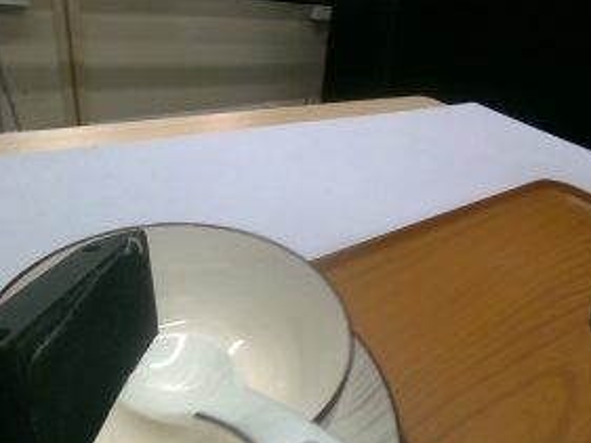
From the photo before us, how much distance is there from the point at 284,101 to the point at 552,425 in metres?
1.793

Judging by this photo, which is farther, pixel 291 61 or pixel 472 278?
pixel 291 61

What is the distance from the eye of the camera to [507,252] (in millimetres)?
349

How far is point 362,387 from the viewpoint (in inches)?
7.50

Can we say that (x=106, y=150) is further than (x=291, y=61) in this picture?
No

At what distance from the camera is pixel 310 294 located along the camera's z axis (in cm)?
18.3

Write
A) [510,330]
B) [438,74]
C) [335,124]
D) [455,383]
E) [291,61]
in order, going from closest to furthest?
[455,383], [510,330], [335,124], [438,74], [291,61]

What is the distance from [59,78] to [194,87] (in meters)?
0.428

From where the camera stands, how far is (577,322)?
0.287m

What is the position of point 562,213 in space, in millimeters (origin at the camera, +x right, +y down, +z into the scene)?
(260, -8, 425)

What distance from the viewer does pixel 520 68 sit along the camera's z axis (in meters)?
1.290

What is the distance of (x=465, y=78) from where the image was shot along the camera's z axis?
1.434 metres

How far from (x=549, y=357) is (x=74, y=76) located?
145.5 cm

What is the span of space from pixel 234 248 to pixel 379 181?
0.260 metres

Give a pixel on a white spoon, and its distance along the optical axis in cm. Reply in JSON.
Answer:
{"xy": [251, 423], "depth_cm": 12.4}

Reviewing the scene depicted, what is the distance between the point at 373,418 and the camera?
0.179 m

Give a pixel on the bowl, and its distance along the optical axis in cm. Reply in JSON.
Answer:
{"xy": [251, 301], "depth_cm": 19.9}

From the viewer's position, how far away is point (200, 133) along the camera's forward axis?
1.699 feet

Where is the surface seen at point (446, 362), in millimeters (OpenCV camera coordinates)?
(83, 77, 245)
